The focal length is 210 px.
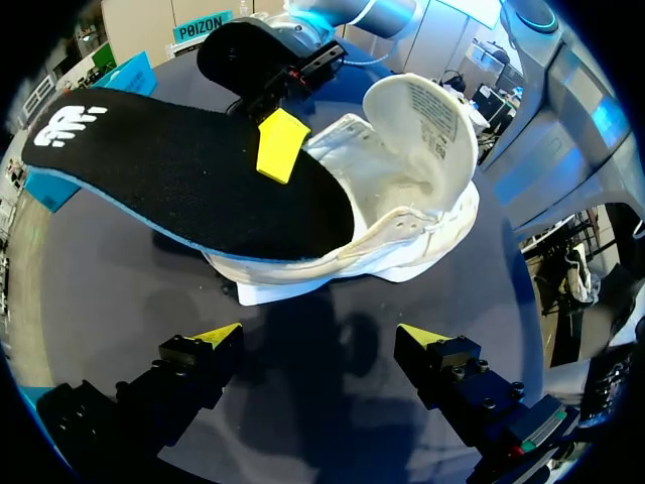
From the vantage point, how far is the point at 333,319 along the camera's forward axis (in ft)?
0.629

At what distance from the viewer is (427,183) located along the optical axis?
12.8 cm

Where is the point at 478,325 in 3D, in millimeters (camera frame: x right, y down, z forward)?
(196, 97, 199)

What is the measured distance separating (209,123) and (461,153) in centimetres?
12.9

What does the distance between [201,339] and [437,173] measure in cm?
15.5

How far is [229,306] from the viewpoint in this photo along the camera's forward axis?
186 millimetres

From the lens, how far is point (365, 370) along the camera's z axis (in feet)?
0.579

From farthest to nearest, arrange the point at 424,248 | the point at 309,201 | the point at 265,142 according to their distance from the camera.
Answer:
the point at 424,248 > the point at 309,201 > the point at 265,142

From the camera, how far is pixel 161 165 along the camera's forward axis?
0.063m

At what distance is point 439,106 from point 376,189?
0.100 meters

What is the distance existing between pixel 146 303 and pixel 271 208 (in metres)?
0.201

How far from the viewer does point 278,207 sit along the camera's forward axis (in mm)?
107

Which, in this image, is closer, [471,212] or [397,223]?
[397,223]

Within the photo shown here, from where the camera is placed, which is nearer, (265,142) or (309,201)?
(265,142)

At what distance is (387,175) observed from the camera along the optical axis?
0.159 metres

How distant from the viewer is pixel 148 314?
0.169 metres

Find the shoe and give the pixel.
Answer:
[393, 202]

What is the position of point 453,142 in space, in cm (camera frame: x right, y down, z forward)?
(6.8, -5.4, 8.5)
